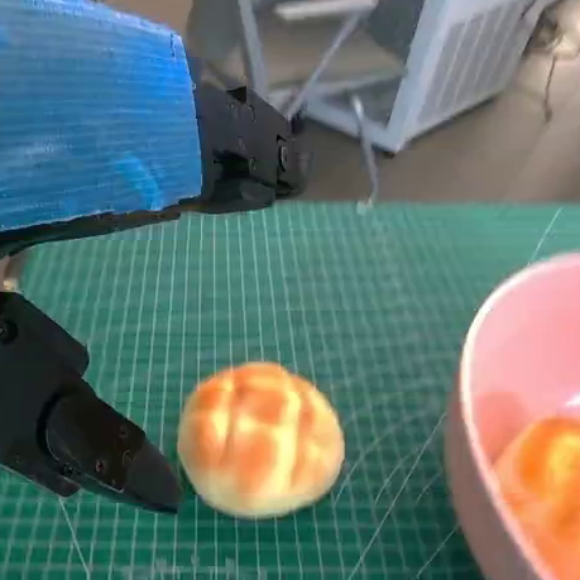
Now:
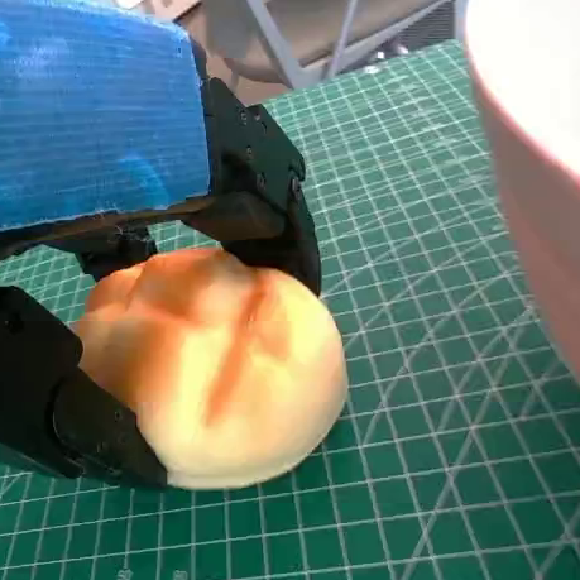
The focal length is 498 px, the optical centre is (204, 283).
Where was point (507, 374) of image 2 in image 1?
[412, 477]
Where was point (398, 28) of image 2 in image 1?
[358, 84]
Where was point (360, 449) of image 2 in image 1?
[333, 506]
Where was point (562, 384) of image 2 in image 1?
[438, 490]
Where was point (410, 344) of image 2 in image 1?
[365, 445]
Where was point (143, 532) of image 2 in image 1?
[204, 536]
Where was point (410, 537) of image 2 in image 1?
[354, 560]
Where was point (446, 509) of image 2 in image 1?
[373, 548]
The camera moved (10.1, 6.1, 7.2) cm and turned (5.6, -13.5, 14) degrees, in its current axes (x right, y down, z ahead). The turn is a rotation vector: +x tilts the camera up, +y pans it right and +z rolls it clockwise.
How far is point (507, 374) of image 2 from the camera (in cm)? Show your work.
In image 1: (412, 477)
Lens distortion: small
Corrected for the turn = (412, 477) rotated by (-5.6, 13.5, -14) degrees = (640, 487)
Disparity in x = 640 − 507 = 133 px
Pixels from centre = 640 − 204 = 436 px
Depth = (focal length × move right − pixels from centre × move ahead) ÷ disparity = (498 × 10.1 − 436 × 7.2) ÷ 133 = (5029.8 − 3139.2) ÷ 133 = 1890.6 ÷ 133 = 14.2 cm
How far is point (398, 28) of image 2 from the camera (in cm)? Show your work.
In image 1: (358, 84)
Lens distortion: small
Corrected for the turn = (358, 84) rotated by (-5.6, 13.5, -14) degrees = (436, 75)
Disparity in y = 75 − 28 = 47 px
Pixels from centre = 75 − 283 = -208 px
Depth = (focal length × move down − pixels from centre × move ahead) ÷ disparity = (498 × 6.1 − (-208) × 7.2) ÷ 47 = (3037.8 − (-1497.6)) ÷ 47 = 4535.4 ÷ 47 = 96.5 cm
